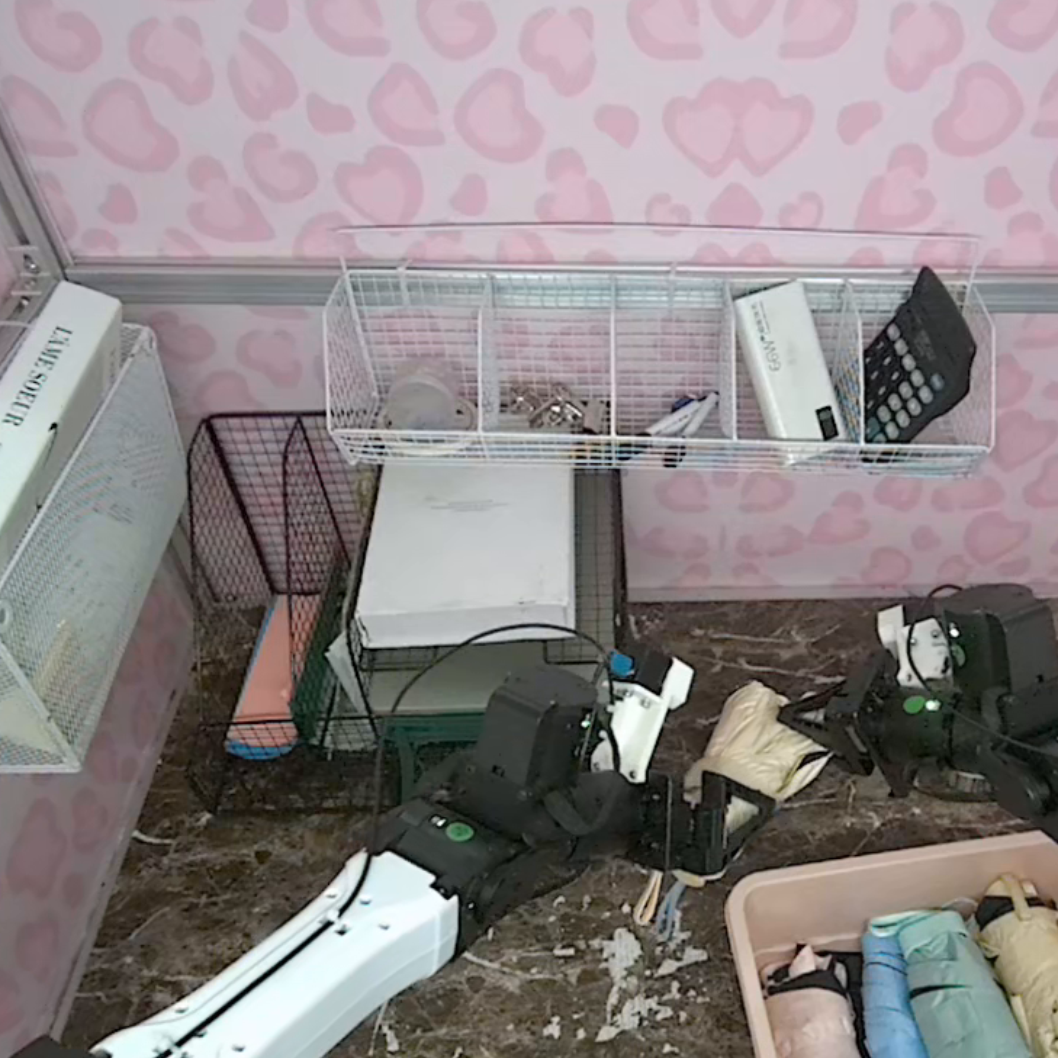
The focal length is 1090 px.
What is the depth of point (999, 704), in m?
0.68
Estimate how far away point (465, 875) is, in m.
0.58
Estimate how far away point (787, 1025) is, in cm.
85.0
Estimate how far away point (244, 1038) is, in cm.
47.3
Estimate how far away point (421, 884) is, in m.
0.57
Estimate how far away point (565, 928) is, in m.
0.98
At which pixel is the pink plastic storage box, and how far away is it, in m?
(928, 994), 0.823 m
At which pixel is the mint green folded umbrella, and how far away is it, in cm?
(976, 1052), 76.8 cm
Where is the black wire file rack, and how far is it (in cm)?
(314, 677), 107.8 cm
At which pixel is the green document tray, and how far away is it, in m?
(454, 694), 0.633 m
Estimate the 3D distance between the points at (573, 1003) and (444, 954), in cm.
37.6
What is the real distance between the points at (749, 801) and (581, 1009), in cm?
28.9
